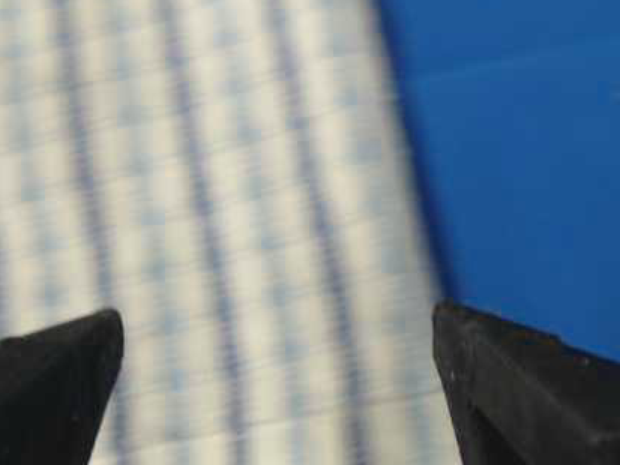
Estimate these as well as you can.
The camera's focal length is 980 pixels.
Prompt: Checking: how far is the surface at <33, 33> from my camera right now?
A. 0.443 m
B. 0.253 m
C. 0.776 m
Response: B.

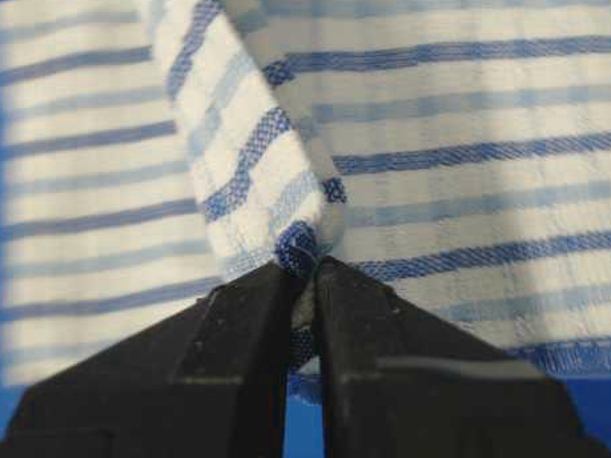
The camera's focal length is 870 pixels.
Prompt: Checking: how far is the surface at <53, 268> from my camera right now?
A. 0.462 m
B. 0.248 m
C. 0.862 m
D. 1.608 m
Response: B.

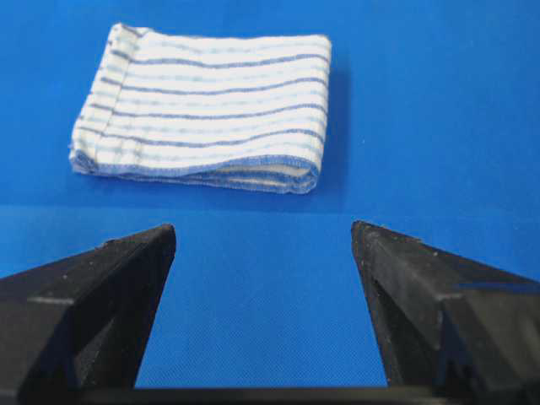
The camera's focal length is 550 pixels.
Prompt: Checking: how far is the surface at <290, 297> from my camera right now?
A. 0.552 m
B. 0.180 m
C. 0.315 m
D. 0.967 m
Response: C.

